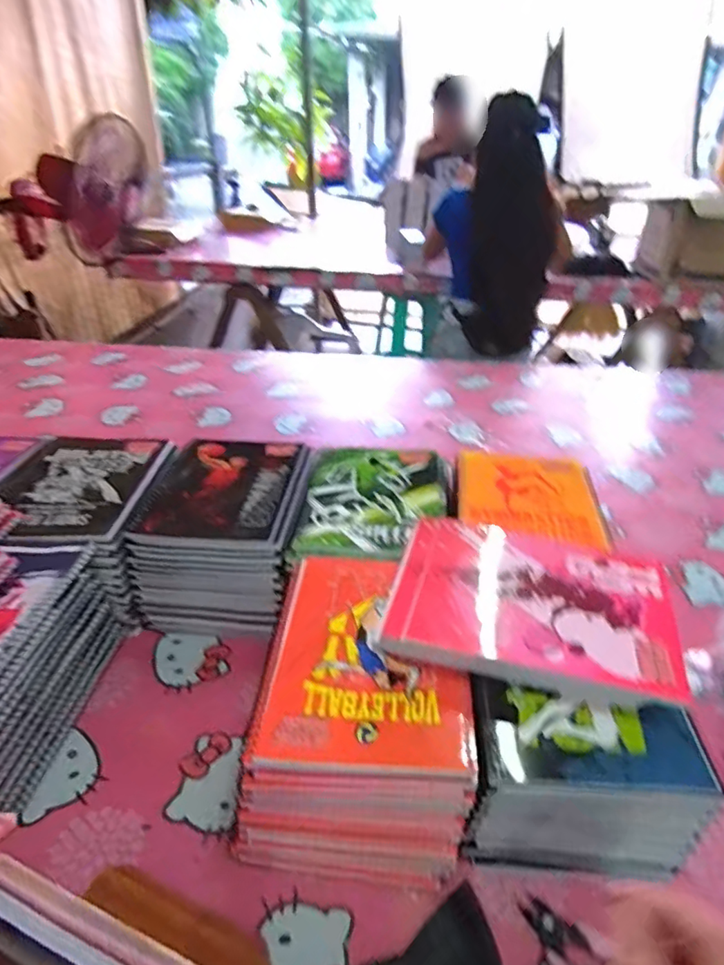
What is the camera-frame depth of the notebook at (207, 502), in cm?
61.2
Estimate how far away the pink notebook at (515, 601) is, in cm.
44.9
